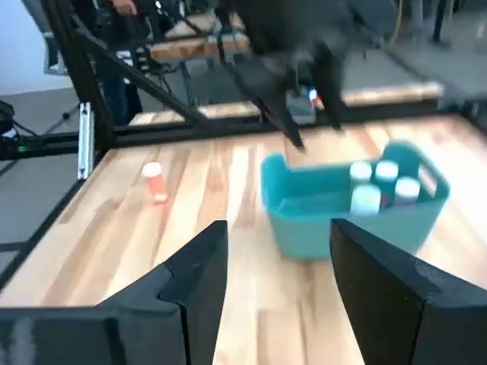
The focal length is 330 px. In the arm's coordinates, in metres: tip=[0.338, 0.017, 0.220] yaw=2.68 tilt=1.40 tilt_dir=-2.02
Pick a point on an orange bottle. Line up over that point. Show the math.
Orange bottle: at (153, 181)
Going straight down, the gripper lands: below the image
Gap right in the image ≈ -0.179 m
Gap up in the image ≈ 0.344 m
Image right, in the arm's axes = (cos(yaw), sin(yaw)) = (cos(2.68), sin(2.68)) = (-0.895, 0.445)
Image up, in the arm's axes = (-sin(yaw), cos(yaw)) = (-0.445, -0.895)
Move = gap right × image right + gap up × image up = -0.179 × (-0.895, 0.445) + 0.344 × (-0.445, -0.895) = (0.007, -0.388) m
Goal = tip + move = (0.338, 0.017) + (0.007, -0.388) = (0.345, -0.371) m
Length of the move = √(0.007² + (-0.388)²) = 0.388 m
Already lined up (within 0.02 m)? 0.388 ≥ 0.02, so no
